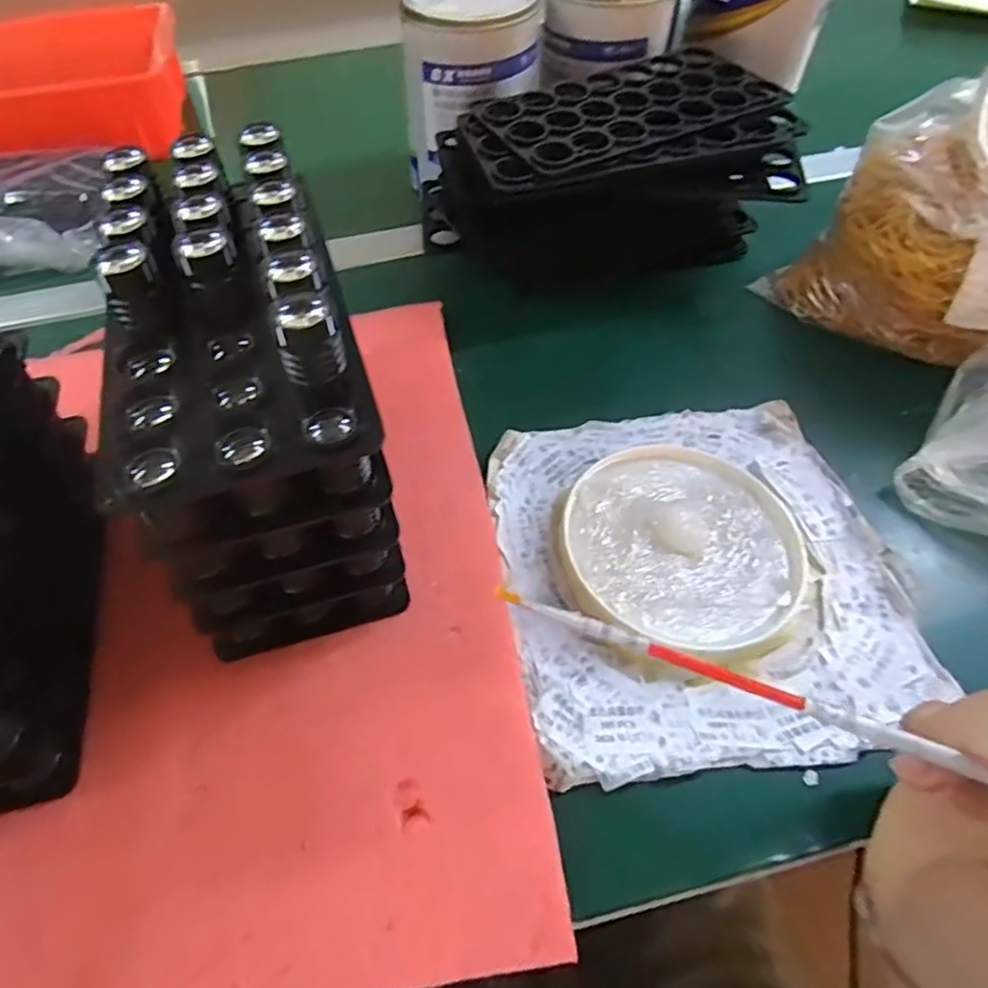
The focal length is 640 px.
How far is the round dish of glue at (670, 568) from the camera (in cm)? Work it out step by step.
Opposite edges: (554, 555), (810, 555)
Actual size ~ 13.6 cm
Size in the image = 810 - 554 = 256 px
Depth = focal length * actual size / size in the image = 640 * 13.6 / 256 = 34.0 cm
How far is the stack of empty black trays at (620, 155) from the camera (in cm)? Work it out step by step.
Opposite edges: (439, 189), (805, 133)
Actual size ~ 27.1 cm
Size in the image = sqrt((805 - 439)**2 + (189 - 133)**2) = 370 px
Depth = focal length * actual size / size in the image = 640 * 27.1 / 370 = 46.9 cm
